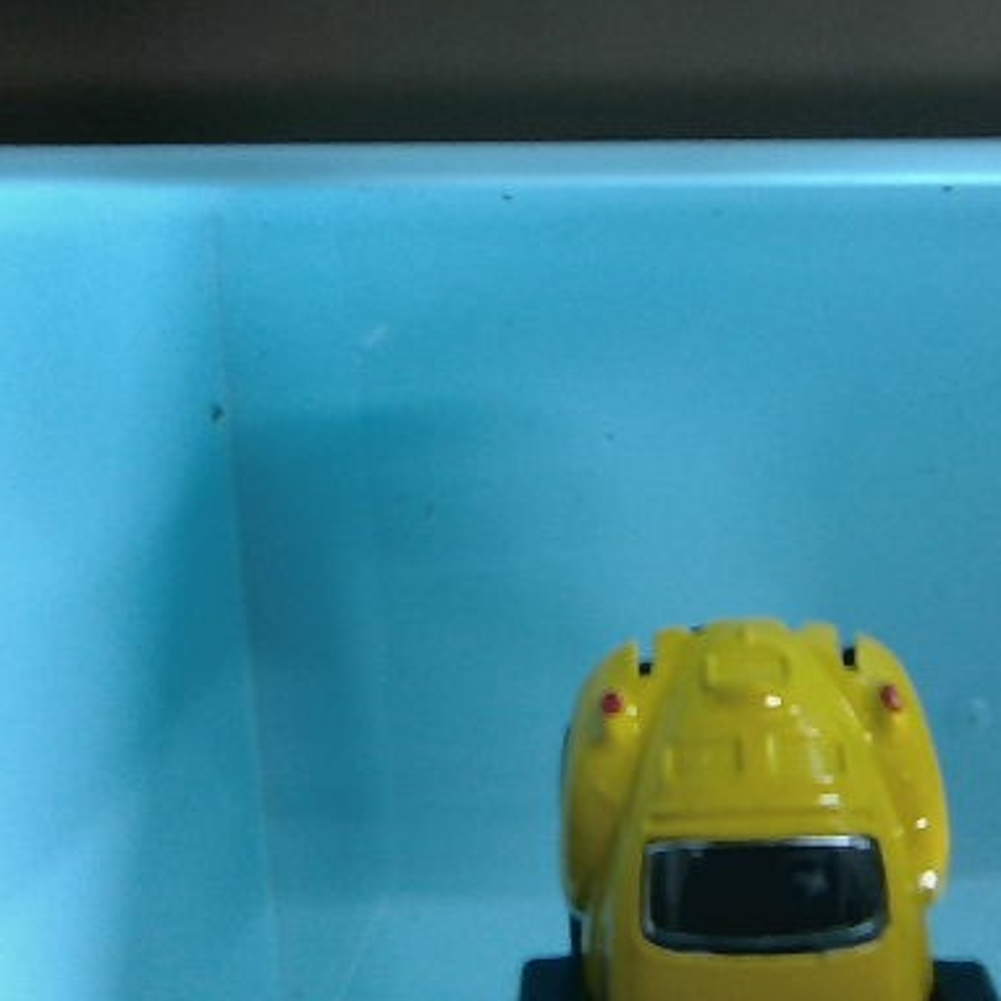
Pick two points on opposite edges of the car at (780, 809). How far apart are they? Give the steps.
Actual size ≈ 4.4 cm
Opposite edges: (562, 809), (944, 809)
Size in pixels = 944 - 562 = 382 px
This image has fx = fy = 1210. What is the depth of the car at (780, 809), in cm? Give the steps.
Depth = focal length × actual size / size in pixels = 1210 × 4.4 / 382 = 13.9 cm
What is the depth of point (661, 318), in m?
0.232
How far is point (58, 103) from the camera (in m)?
0.231
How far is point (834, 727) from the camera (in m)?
0.138
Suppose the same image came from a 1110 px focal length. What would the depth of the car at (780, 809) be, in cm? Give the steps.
Depth = focal length × actual size / size in pixels = 1110 × 4.4 / 382 = 12.8 cm
